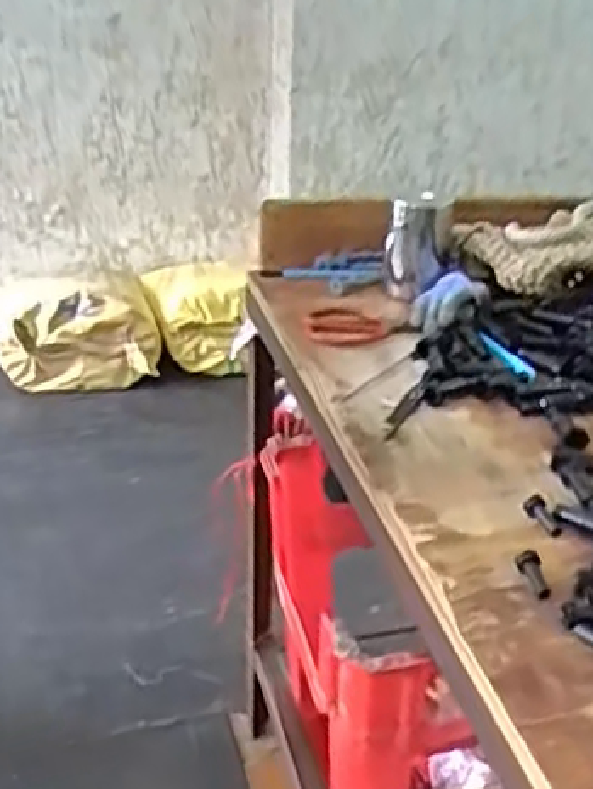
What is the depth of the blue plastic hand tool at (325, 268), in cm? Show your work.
Edges: (278, 276), (384, 269)
True span across the view ≈ 13.1 cm
Span in the image = √((384 − 278)² + (276 − 269)²) = 106 px
Focal length ≈ 1010 px
Distance from the camera = focal length × true span / span in the image = 1010 × 13.1 / 106 = 124.8 cm
